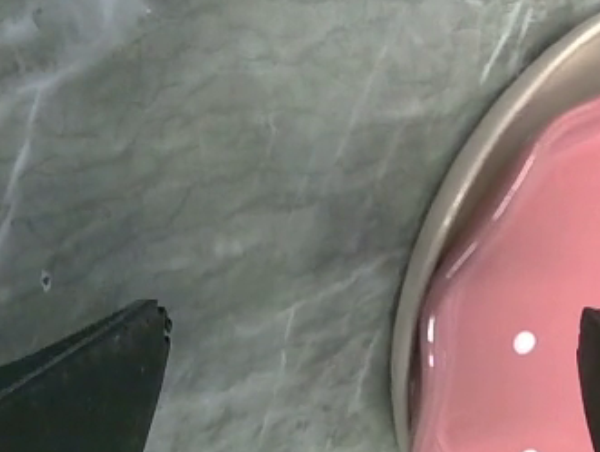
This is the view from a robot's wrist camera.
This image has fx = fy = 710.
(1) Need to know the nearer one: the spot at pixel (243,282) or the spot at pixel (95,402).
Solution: the spot at pixel (95,402)
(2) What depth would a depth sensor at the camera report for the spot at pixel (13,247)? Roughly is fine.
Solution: 15 cm
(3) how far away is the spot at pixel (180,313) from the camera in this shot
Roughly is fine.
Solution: 17 cm
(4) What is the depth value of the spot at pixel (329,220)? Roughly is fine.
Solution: 18 cm
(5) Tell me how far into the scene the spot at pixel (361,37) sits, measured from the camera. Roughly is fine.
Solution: 17 cm
